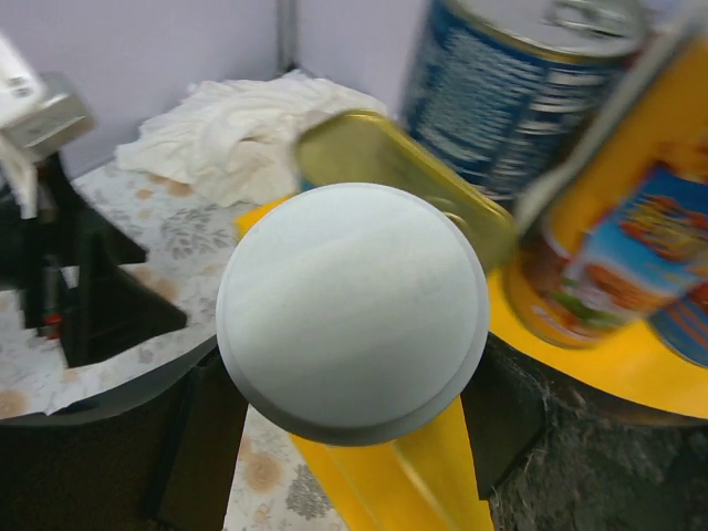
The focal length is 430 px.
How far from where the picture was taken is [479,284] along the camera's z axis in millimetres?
103

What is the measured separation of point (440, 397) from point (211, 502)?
0.057 m

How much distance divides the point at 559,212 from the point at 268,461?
0.428 meters

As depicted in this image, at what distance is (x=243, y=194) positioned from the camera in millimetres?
647

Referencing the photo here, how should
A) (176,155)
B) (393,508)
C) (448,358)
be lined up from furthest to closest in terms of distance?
(176,155) > (393,508) > (448,358)

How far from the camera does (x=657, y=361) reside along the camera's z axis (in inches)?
8.50

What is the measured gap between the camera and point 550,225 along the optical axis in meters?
0.183

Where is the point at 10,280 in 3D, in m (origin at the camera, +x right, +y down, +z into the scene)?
(-0.206, 0.006, 0.254)

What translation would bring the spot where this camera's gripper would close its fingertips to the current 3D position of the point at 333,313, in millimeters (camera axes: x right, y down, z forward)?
(-5, -9, -50)

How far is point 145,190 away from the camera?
645 millimetres

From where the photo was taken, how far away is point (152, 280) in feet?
1.881

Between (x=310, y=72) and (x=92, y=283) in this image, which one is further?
(x=310, y=72)

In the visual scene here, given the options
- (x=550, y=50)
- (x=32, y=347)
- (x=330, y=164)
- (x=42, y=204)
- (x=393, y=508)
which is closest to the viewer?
(x=550, y=50)

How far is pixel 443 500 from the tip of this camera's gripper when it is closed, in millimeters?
83

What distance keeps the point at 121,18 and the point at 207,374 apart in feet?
2.254

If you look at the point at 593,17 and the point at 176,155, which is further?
the point at 176,155

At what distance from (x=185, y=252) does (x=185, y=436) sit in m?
0.561

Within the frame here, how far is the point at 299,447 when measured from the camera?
48.9 cm

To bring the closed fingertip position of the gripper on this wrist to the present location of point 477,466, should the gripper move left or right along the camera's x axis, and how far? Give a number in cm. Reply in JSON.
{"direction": "right", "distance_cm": 3.3}

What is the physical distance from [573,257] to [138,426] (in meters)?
0.165

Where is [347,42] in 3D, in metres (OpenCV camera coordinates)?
(-0.018, -0.400, 0.754)

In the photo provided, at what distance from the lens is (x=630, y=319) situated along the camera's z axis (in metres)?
0.179

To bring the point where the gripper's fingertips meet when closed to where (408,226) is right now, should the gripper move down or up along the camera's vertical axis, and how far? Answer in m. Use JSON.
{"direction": "up", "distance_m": 0.030}

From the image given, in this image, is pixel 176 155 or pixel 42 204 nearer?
pixel 42 204

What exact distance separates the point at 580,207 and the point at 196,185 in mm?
579

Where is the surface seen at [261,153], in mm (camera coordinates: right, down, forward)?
(-140, -170, 627)

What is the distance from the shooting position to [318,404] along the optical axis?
0.303 feet
